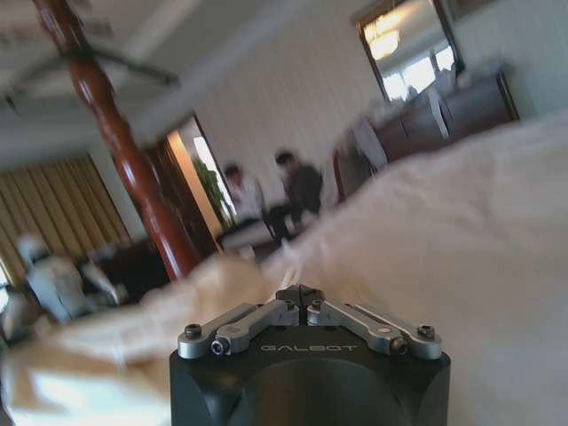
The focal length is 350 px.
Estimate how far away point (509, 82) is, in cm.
283.6
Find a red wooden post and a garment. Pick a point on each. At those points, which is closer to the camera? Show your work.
Red wooden post: at (91, 83), depth ≈ 81.4 cm
Garment: at (247, 195), depth ≈ 438.8 cm
Depths: 81.4 < 438.8
Closer to the camera: red wooden post
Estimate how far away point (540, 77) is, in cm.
272.5
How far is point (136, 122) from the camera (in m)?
5.312
